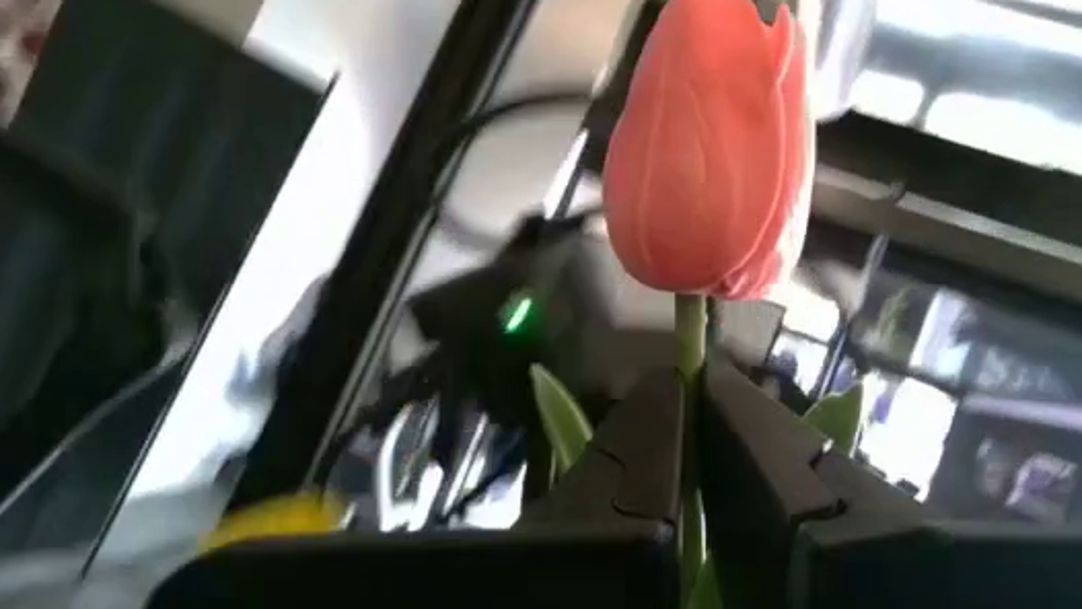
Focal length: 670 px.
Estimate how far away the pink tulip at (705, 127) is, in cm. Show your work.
Actual span ≈ 2.7 cm
Edges: (622, 117), (812, 142)
Span in the image = √((812 - 622)² + (142 - 117)²) = 192 px
Depth = focal length · actual span / span in the image = 670 · 2.7 / 192 = 9.4 cm
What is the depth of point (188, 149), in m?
1.96
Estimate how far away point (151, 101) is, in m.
1.86
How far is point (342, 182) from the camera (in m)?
3.04
